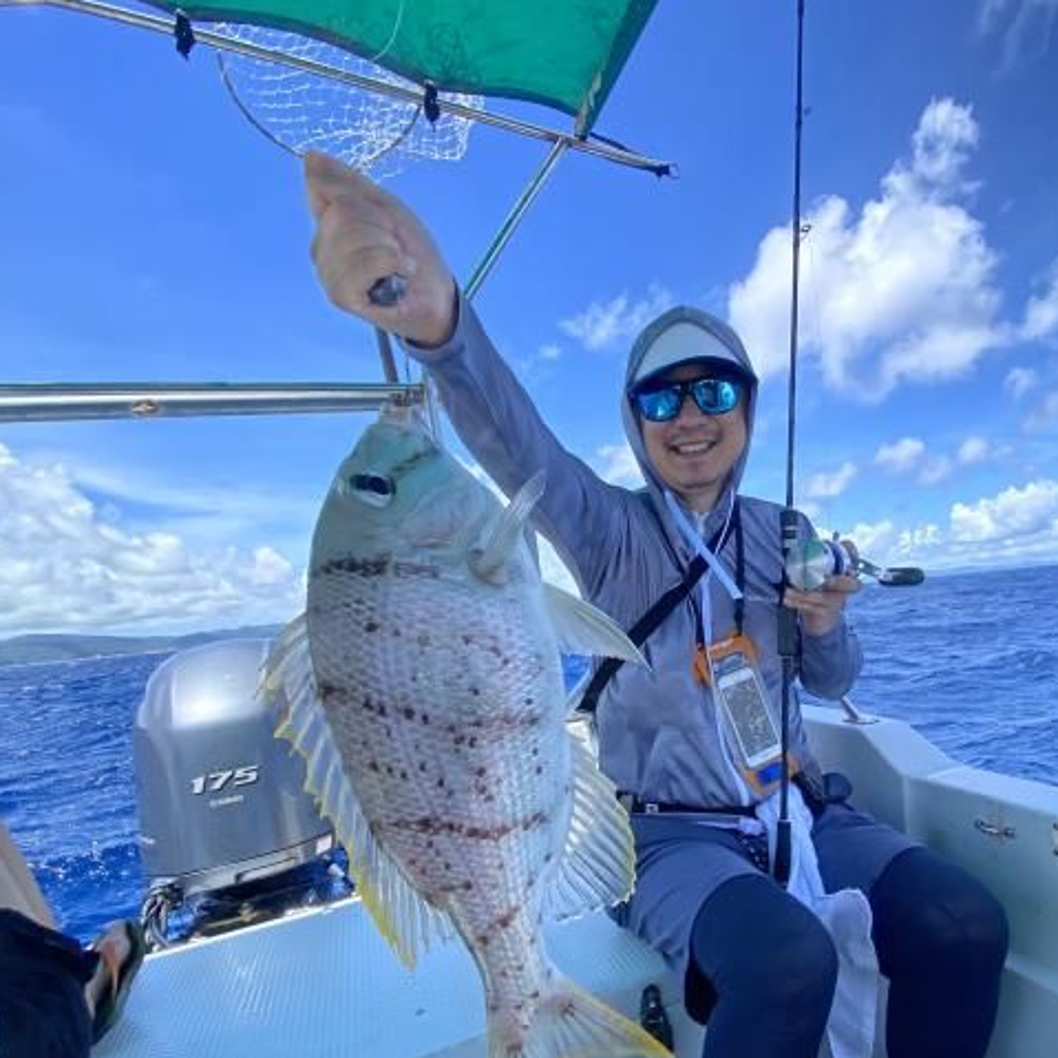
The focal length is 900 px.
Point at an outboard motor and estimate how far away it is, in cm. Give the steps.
Position in the image: (224, 800)
Opposite edges: (197, 646), (244, 924)
Apparent size = √((244 - 197)² + (924 - 646)²) = 282 px
Actual size ≈ 59.2 cm
Depth = focal length · actual size / apparent size = 900 · 59.2 / 282 = 188.9 cm
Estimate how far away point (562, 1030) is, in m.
0.96
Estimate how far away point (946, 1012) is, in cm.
122.5
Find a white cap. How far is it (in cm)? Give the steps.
Position in the image: (685, 345)
Opposite edges: (639, 350), (741, 341)
Apparent size = √((741 - 639)² + (350 - 341)²) = 102 px
Actual size ≈ 16.9 cm
Depth = focal length · actual size / apparent size = 900 · 16.9 / 102 = 149.1 cm
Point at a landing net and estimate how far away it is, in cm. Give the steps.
Position in the image: (339, 104)
Opposite edges: (217, 60), (464, 149)
Apparent size = √((464 - 217)² + (149 - 60)²) = 263 px
Actual size ≈ 46.1 cm
Depth = focal length · actual size / apparent size = 900 · 46.1 / 263 = 157.8 cm
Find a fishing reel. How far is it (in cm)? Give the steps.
Position in the image: (836, 564)
Opposite edges: (787, 553), (924, 579)
Apparent size = √((924 - 787)² + (579 - 553)²) = 139 px
Actual size ≈ 20.4 cm
Depth = focal length · actual size / apparent size = 900 · 20.4 / 139 = 132.1 cm
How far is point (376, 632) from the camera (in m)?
0.88
